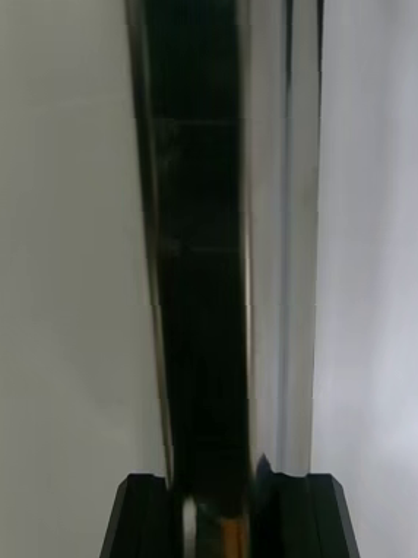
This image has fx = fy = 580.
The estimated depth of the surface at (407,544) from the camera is 5.0 in.
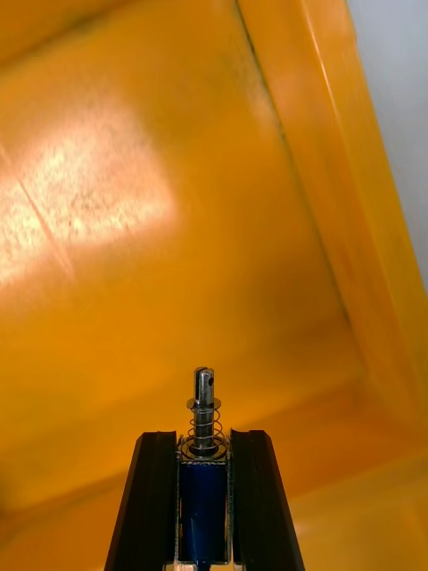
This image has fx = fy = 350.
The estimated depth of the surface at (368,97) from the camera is 5.3 in.
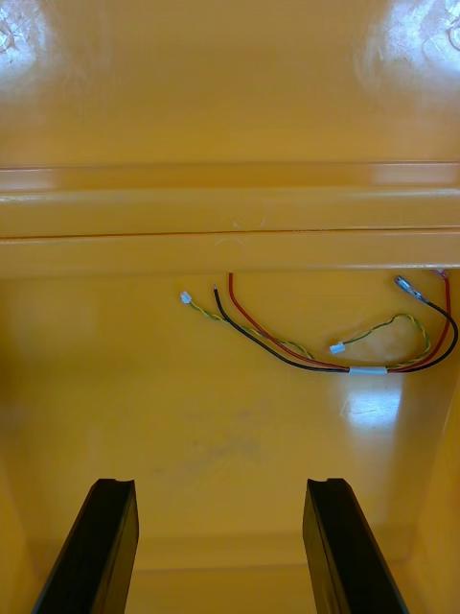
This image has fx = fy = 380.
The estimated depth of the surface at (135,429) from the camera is 9.6 in.
